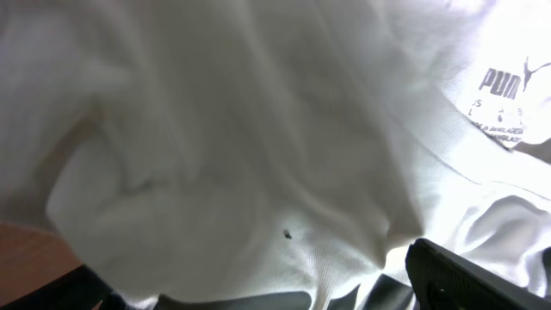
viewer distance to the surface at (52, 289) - 6 cm
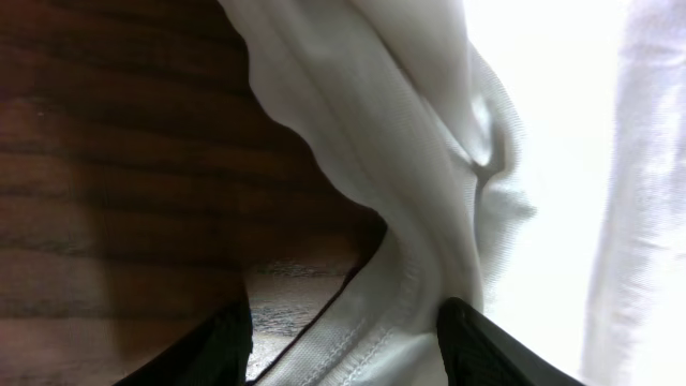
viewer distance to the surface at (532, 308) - 12 cm
